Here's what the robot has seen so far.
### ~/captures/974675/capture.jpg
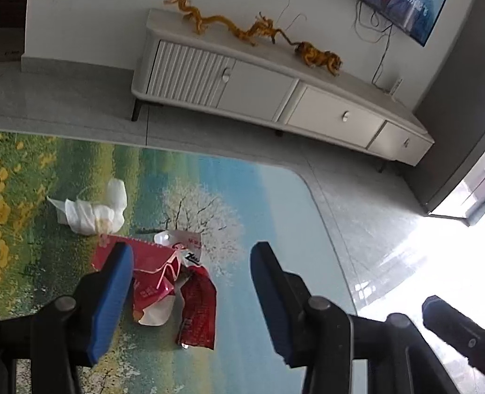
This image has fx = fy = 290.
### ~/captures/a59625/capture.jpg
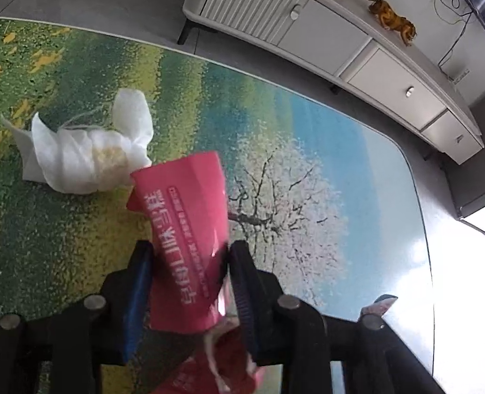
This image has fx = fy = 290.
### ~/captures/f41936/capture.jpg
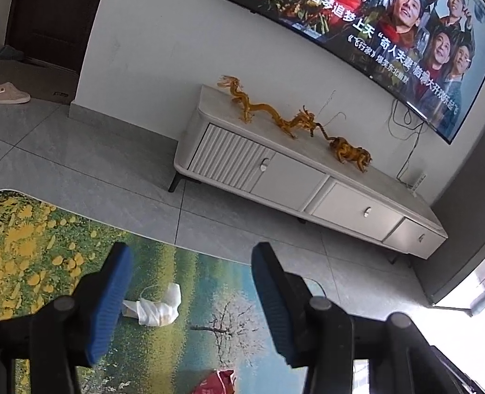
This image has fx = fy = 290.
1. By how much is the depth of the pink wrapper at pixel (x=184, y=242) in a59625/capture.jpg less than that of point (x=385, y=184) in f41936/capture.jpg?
1379mm
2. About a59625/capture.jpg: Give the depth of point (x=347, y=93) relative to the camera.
1312mm
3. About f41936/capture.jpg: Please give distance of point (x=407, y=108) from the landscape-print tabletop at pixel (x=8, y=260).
1723mm
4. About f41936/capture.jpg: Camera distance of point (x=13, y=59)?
1369mm
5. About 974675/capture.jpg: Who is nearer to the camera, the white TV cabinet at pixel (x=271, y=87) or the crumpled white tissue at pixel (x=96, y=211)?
the crumpled white tissue
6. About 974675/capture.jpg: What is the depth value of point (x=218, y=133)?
1260mm
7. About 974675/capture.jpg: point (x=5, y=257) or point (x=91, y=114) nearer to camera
point (x=5, y=257)
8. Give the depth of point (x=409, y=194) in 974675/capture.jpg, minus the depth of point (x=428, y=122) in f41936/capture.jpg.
440mm
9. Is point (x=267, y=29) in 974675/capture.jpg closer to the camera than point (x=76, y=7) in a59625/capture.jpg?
no
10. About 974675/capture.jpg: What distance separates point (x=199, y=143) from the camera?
1161mm
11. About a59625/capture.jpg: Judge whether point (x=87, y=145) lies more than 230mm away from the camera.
no
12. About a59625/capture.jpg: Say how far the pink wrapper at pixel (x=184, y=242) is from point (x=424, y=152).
1886mm
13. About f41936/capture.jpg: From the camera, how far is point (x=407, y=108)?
1353mm
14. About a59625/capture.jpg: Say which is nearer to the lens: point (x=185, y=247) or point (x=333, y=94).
point (x=185, y=247)
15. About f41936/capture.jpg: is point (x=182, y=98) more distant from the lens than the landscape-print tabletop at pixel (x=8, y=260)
yes
